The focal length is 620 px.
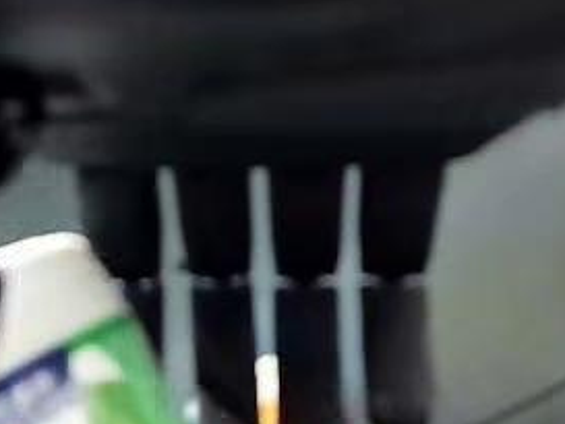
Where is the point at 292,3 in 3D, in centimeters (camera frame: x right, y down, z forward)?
(0.1, -1.6, 5.2)

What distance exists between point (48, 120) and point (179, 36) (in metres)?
0.021

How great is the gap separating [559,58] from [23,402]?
0.238 feet

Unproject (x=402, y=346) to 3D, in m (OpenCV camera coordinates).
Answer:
(0.022, 0.024, 0.110)

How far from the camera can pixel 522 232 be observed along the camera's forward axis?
383 mm

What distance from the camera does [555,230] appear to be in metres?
0.381

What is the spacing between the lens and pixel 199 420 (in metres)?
0.099

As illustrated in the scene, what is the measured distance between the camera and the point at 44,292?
3.38 inches

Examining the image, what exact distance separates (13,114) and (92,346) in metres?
0.034

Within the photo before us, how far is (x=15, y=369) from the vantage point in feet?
0.262

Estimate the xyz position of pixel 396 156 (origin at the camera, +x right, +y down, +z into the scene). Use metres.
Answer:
(0.014, -0.007, 0.081)

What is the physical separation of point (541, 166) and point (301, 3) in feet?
1.228

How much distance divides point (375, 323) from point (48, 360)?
0.058m

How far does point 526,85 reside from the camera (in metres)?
0.060

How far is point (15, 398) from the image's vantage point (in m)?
0.079

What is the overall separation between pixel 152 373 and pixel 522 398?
326 mm

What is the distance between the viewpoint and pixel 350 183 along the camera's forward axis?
16.2 cm

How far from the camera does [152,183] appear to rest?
0.363 ft
